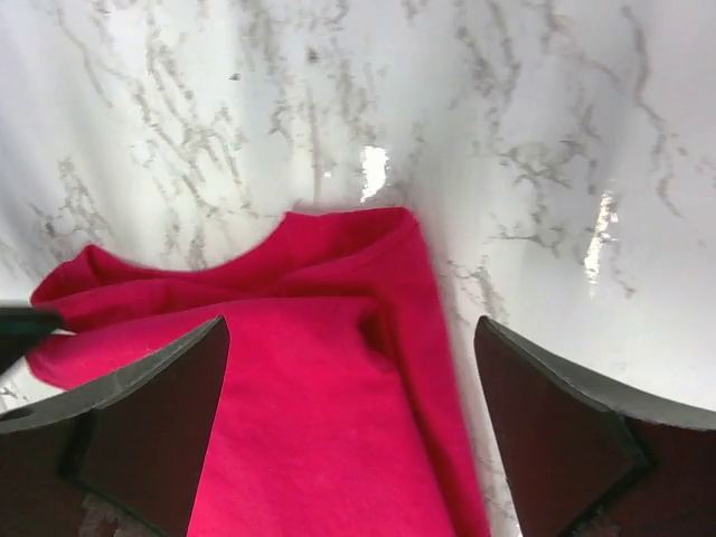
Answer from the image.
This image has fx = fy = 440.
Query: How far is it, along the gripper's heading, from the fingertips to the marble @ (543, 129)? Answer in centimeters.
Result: 5.6 cm.
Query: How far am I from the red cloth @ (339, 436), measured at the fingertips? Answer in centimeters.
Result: 8.8 cm.
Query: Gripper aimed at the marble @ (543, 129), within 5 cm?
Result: No.
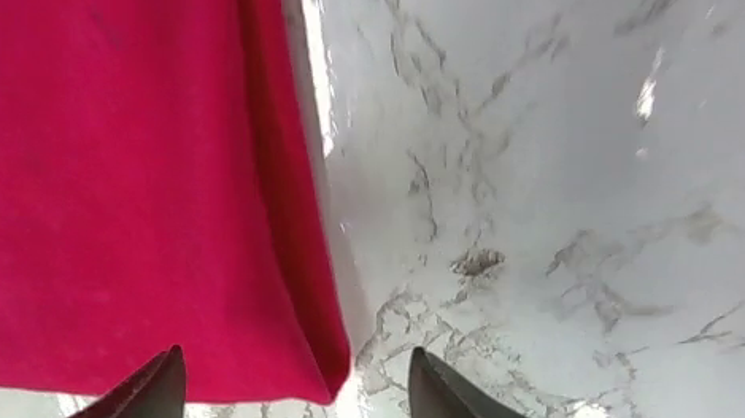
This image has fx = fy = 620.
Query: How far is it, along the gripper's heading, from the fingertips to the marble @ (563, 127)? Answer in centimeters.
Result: 3.3 cm.
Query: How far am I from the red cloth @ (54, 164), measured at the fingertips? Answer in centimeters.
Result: 9.3 cm.
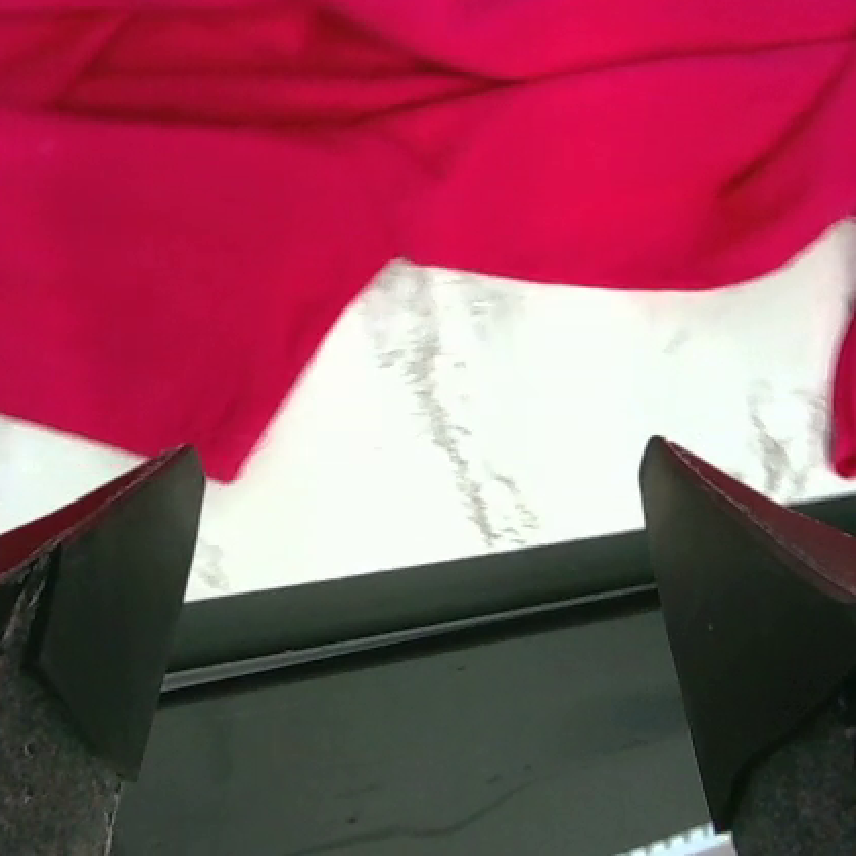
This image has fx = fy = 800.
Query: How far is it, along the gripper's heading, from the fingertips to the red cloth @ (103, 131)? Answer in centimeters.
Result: 11.0 cm.
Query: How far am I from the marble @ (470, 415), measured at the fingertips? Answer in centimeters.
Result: 15.5 cm.
